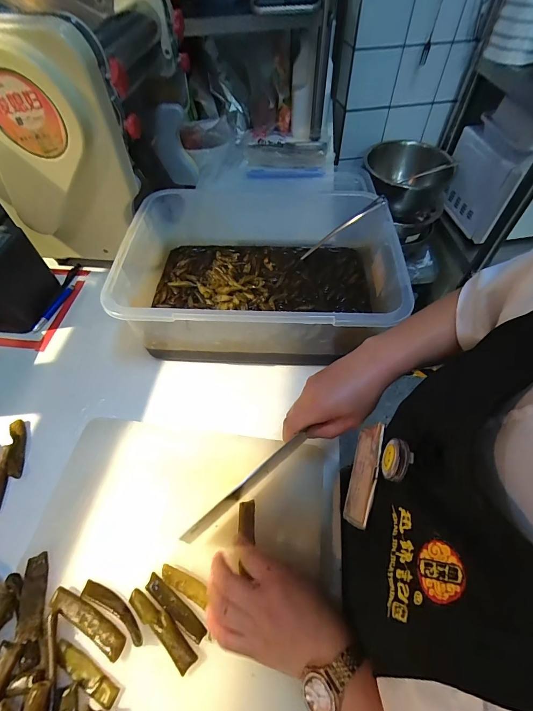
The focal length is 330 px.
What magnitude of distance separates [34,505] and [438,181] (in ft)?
4.25

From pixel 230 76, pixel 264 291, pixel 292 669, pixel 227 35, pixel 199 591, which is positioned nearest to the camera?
pixel 292 669

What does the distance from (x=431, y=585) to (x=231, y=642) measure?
19.7 cm

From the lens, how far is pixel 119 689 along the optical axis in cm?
30.2

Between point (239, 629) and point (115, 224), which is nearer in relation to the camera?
point (239, 629)

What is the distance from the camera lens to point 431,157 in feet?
3.81

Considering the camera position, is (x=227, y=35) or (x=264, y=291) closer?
(x=264, y=291)

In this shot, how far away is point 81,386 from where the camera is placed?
517 millimetres

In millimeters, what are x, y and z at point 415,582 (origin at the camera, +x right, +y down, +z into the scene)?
(94, 144, 209)

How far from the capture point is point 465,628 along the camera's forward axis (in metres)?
0.17

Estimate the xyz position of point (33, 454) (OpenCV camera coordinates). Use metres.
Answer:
(-0.319, 0.136, 0.453)

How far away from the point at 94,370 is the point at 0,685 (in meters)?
0.36

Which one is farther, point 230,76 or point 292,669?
point 230,76

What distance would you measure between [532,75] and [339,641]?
53.68 inches

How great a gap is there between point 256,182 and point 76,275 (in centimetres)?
48.8

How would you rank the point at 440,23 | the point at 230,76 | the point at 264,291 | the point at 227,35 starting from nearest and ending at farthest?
the point at 264,291 → the point at 227,35 → the point at 230,76 → the point at 440,23

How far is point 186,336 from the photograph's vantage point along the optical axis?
1.549 feet

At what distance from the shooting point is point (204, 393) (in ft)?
1.66

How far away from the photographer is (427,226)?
113.2 centimetres

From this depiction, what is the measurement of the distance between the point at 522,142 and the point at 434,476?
1175mm

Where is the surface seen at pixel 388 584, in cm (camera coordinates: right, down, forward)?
(8.4, 15.9, 22.9)

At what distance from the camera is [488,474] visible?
0.628 feet

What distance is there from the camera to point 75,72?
1.263 feet
